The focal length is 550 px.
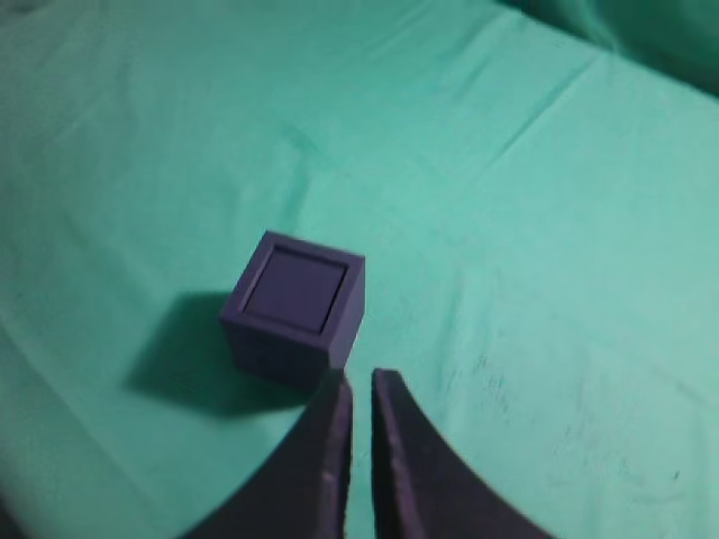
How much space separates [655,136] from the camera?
593 mm

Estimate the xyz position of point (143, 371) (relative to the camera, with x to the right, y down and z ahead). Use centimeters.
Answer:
(-17.0, 9.5, 43.2)

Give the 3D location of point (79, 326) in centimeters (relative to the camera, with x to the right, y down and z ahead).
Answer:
(-23.2, 6.3, 45.5)

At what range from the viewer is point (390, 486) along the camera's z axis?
0.076 meters

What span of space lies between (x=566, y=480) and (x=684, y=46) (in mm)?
514

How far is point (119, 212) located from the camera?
530mm

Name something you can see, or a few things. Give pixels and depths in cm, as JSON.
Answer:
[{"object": "flat purple-navy square", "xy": [293, 291], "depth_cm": 38.4}]

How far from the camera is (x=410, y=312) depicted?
0.466m

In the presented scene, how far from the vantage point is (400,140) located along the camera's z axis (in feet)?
1.948

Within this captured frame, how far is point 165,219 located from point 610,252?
41.4 cm

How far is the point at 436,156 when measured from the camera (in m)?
0.579

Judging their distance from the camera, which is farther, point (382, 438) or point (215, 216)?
point (215, 216)

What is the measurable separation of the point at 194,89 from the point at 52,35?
228mm

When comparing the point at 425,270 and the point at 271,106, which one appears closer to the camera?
the point at 425,270

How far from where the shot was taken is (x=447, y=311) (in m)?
0.467

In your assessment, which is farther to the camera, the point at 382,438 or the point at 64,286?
the point at 64,286

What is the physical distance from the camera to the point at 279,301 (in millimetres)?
380

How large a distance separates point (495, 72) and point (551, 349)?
36.4cm
